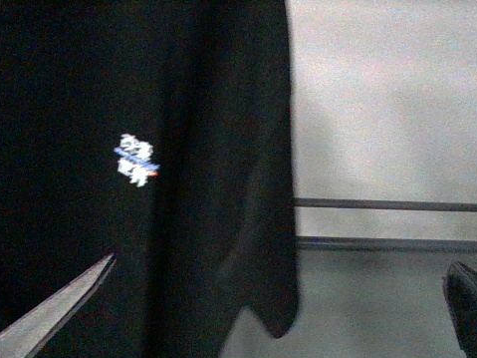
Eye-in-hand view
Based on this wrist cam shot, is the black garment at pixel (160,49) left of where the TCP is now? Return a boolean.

True

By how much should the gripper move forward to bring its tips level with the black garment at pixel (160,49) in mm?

164

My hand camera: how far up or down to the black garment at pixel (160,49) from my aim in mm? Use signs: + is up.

+26

